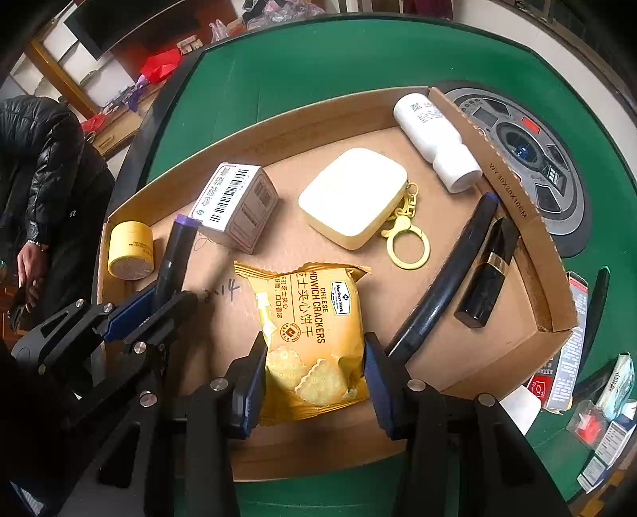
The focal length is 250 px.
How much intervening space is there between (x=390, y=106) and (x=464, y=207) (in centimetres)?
9.6

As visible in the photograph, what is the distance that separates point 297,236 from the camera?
0.15 metres

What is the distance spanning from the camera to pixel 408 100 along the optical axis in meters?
0.14

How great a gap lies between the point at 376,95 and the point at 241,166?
0.11m

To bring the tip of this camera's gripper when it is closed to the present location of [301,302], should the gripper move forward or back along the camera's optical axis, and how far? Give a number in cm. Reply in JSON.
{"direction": "back", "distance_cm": 2.5}

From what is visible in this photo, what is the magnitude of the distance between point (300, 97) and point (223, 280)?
19.5cm

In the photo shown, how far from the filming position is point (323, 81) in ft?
0.67

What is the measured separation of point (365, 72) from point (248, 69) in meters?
0.16

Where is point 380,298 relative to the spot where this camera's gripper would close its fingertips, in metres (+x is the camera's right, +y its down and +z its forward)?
(0.036, -0.023, 0.007)

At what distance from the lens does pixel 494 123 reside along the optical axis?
0.528 ft

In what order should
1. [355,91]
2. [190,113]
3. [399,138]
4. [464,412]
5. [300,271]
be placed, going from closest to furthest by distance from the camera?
1. [464,412]
2. [300,271]
3. [399,138]
4. [355,91]
5. [190,113]

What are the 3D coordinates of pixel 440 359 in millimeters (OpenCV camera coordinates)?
(72, 50, 123)

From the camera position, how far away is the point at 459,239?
0.12 metres

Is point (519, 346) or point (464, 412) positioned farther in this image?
point (519, 346)

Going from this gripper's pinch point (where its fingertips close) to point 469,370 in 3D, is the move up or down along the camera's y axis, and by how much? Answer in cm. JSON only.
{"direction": "down", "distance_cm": 2.2}

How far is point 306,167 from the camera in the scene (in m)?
0.17

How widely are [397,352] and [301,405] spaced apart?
0.179 ft

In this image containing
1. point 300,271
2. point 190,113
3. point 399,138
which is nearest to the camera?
point 300,271

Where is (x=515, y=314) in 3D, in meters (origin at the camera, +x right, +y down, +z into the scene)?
(0.133, 0.027, 0.120)

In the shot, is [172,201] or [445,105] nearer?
[445,105]

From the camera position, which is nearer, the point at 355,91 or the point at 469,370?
the point at 469,370

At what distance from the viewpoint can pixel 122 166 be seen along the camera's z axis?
0.728 feet

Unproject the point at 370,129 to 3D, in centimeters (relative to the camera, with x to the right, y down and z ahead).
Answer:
(4.3, -11.7, 16.8)

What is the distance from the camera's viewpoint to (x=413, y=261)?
0.453 ft

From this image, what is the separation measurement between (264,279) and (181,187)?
0.401 ft

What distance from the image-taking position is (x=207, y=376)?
0.457 feet

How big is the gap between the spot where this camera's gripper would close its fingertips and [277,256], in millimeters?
59
